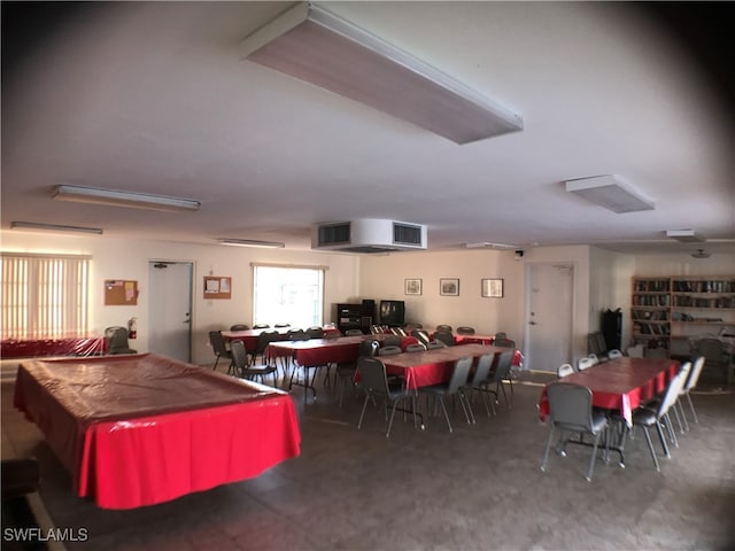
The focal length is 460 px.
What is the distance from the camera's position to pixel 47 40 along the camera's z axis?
164 centimetres

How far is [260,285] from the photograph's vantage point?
1062 centimetres

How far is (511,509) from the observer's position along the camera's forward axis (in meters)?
3.42

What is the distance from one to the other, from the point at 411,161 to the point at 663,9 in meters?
1.78

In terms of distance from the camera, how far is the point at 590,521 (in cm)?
325

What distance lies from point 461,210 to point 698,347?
6.74 meters

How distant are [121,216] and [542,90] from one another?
5318 mm

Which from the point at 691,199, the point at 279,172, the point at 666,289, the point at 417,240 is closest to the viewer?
the point at 279,172

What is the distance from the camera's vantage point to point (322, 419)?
5680 mm

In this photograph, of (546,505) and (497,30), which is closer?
(497,30)

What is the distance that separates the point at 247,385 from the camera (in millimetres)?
3846

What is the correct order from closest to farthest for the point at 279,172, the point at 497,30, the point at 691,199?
the point at 497,30 < the point at 279,172 < the point at 691,199

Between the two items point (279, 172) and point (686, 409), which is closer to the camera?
point (279, 172)

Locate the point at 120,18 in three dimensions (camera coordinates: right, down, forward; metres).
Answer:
(-0.79, -0.82, 1.48)

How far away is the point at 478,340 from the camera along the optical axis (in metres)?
8.61

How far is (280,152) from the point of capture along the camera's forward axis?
2.93 meters

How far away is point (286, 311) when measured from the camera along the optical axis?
11.1 m

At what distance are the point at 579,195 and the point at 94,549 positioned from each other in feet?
14.2

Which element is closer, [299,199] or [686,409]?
[299,199]

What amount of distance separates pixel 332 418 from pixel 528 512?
2853 millimetres

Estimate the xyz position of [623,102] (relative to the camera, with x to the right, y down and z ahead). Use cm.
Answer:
(115, -78, 209)

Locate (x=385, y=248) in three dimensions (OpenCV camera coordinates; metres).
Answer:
(0.23, -0.35, 6.08)

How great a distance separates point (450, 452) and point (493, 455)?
410 millimetres
